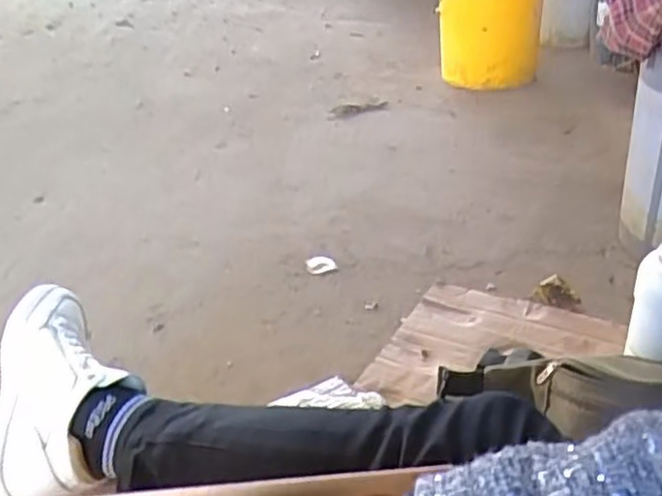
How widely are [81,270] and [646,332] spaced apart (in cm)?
85.0

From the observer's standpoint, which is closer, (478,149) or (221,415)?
(221,415)

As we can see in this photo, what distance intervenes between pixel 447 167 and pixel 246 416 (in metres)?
0.889

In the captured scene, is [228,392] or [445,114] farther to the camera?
[445,114]

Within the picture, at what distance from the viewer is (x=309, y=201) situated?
4.068 ft

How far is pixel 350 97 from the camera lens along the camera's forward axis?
1.762 meters

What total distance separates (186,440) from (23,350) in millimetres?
215

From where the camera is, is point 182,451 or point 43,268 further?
point 43,268

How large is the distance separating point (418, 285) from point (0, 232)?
2.310 feet

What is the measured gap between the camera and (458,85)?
1.844 m

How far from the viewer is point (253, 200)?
1277mm

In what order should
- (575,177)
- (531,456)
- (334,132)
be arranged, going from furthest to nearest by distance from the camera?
1. (334,132)
2. (575,177)
3. (531,456)

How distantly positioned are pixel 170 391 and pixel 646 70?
73.6 centimetres

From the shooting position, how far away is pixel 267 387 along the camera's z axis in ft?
2.808

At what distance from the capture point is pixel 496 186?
4.157 feet

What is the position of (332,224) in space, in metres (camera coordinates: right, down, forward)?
(0.006, -0.039, 1.153)

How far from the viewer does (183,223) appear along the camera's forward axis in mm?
1211

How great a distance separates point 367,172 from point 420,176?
112 millimetres

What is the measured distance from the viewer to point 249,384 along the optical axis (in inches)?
34.06

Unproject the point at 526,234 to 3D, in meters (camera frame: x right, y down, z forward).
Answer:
(0.327, -0.022, 1.099)

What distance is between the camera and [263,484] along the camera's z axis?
17.16 inches

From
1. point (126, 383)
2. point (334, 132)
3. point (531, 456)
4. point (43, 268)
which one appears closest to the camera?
point (531, 456)

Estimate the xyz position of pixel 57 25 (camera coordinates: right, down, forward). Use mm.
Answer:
(-899, -748, 2498)
